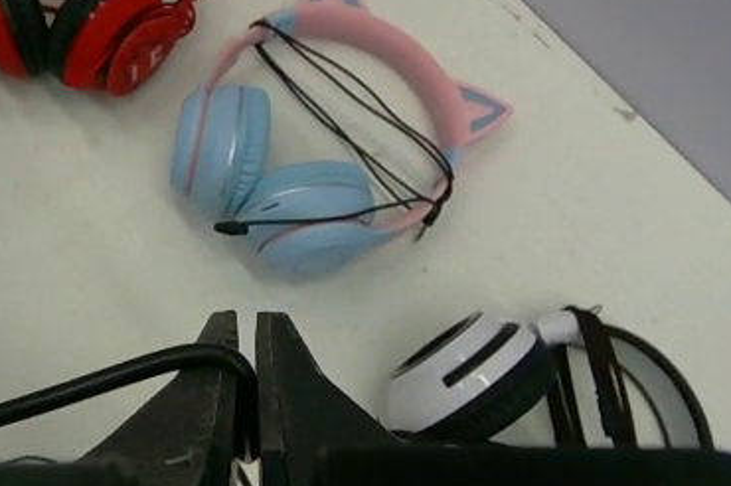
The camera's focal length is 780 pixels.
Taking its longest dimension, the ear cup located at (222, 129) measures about eight centimetres.
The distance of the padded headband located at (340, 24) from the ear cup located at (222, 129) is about fifteen centimetres.
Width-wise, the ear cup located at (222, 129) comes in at five centimetres.
